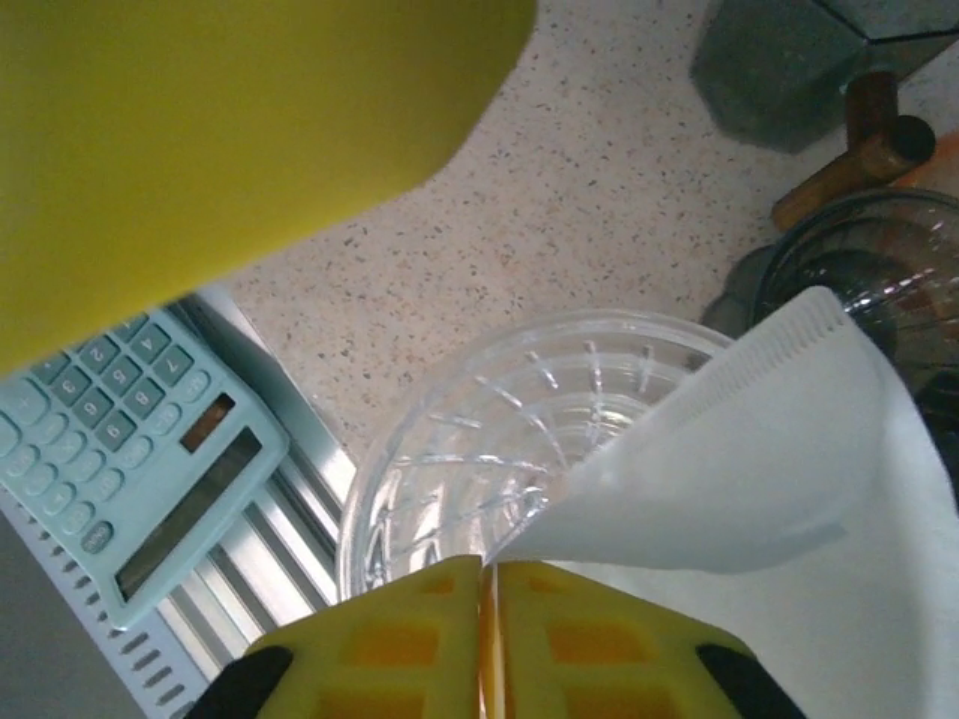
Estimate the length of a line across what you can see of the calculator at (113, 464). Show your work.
True size ≈ 12.0 cm
Edges: (40, 523), (230, 371)
Size in pixels = √((230 - 40)² + (523 - 371)²) = 243 px
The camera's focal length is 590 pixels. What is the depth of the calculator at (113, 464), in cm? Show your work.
Distance = focal length × true size / size in pixels = 590 × 12.0 / 243 = 29.1 cm
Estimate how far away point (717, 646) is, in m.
0.063
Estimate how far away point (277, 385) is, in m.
0.310
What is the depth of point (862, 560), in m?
0.109
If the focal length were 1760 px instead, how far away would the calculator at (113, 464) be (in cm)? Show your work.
Distance = focal length × true size / size in pixels = 1760 × 12.0 / 243 = 86.9 cm
